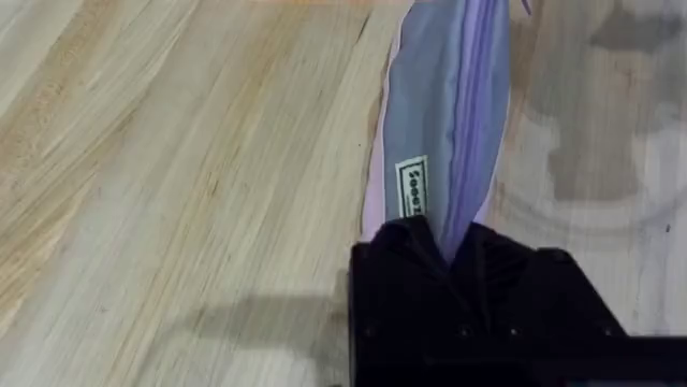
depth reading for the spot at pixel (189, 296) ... 0.25 m
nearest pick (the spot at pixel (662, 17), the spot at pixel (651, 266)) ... the spot at pixel (651, 266)
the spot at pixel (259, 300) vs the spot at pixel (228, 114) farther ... the spot at pixel (228, 114)
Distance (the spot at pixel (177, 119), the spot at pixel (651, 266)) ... 0.34 m
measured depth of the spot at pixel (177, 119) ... 0.29 m
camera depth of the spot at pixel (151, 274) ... 0.25 m
